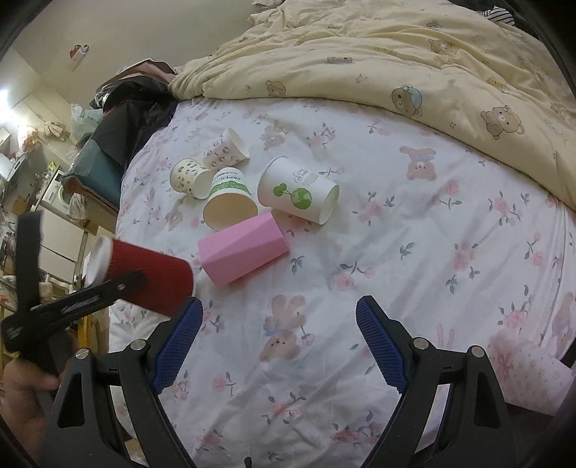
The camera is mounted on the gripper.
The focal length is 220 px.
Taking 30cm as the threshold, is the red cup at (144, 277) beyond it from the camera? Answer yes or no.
no
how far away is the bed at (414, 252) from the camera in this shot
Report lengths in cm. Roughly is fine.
Roughly 20cm from the viewpoint.
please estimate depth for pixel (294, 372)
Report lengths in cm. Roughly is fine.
Looks like 20cm.
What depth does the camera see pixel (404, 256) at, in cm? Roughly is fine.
About 20cm from the camera.
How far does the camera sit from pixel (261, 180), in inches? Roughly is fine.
Maybe 10in.
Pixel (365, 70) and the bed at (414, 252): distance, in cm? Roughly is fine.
30cm
